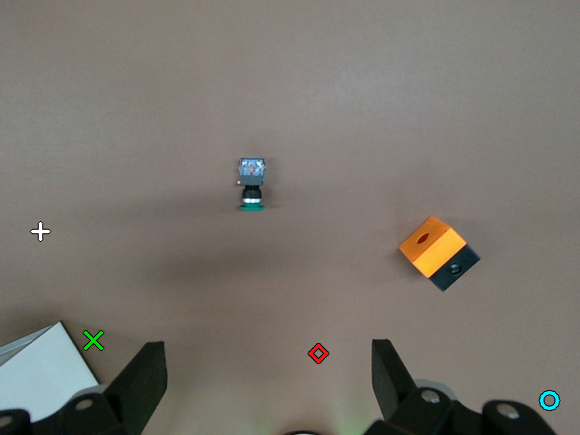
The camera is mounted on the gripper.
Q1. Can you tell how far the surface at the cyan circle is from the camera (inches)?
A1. 24.6 in

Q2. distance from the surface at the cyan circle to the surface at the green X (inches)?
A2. 32.4 in

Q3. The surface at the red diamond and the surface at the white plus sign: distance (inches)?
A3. 20.1 in

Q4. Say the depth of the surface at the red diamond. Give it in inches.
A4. 24.1 in

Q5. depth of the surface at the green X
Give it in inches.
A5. 24.3 in

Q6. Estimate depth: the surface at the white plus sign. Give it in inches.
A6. 22.6 in

